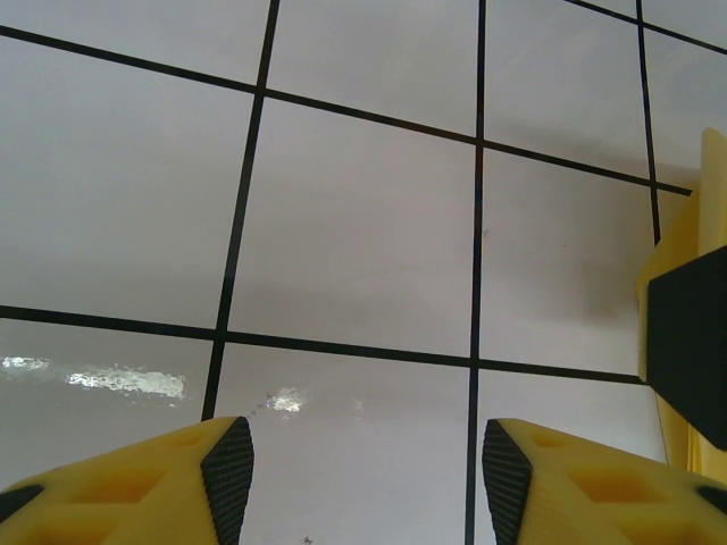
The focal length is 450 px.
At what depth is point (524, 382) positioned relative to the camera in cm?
18.7

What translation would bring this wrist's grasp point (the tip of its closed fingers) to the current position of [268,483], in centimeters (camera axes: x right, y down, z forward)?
(-3.3, 3.7, 5.9)

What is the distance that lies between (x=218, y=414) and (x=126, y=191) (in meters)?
0.09

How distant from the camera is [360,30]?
202mm

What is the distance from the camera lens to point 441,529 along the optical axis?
6.49 inches

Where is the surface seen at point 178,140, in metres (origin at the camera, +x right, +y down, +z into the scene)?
(-0.069, -0.051, 0.170)

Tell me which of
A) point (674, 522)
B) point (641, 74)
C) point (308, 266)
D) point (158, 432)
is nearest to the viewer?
point (674, 522)

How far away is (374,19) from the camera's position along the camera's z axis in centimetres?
20.6

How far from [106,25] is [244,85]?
0.06 metres

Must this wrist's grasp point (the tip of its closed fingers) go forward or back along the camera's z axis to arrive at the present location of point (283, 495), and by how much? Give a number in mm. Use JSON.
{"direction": "forward", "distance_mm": 60}

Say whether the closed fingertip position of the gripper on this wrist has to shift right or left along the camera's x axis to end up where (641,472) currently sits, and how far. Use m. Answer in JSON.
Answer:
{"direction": "right", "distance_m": 0.041}

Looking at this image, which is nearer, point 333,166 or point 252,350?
point 252,350

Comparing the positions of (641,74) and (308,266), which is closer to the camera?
(308,266)

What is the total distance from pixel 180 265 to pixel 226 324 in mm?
27

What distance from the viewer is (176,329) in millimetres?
156

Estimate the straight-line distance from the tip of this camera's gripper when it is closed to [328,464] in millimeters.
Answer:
75

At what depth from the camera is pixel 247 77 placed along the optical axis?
183 millimetres

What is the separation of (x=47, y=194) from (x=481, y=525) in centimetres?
19.8

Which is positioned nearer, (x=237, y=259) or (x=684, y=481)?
(x=684, y=481)

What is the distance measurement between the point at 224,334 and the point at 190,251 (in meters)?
0.03

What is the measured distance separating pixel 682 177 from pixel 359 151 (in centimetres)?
17.7

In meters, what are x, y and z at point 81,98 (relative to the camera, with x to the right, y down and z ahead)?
(-0.103, -0.065, 0.164)

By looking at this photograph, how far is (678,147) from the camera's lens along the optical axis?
24.0cm

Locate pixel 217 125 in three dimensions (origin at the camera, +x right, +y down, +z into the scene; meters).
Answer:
(-0.056, -0.059, 0.175)

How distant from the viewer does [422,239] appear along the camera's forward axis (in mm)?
188

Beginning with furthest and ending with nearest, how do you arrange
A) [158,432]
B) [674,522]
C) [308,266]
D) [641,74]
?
1. [641,74]
2. [308,266]
3. [158,432]
4. [674,522]

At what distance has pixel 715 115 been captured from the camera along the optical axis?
0.25 metres
